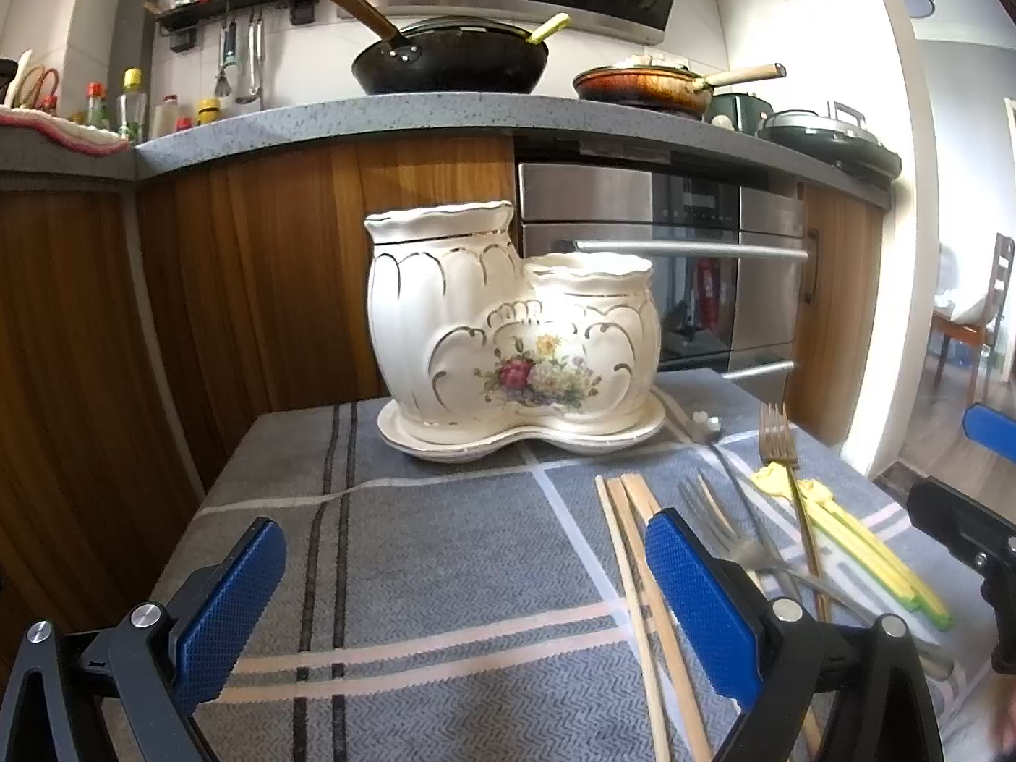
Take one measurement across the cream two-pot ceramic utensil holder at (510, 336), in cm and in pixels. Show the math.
Real span ≈ 16.4 cm
Edges: (371, 338), (659, 319)
Span in the image = √((659 - 371)² + (338 - 319)²) = 289 px
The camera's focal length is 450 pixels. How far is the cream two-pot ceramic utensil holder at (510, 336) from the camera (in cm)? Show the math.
Depth = focal length × real span / span in the image = 450 × 16.4 / 289 = 25.5 cm
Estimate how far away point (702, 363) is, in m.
0.68
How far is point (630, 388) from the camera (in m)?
0.24
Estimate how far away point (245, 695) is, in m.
0.12
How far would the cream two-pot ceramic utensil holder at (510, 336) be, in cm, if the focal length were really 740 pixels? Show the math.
Depth = focal length × real span / span in the image = 740 × 16.4 / 289 = 42.0 cm
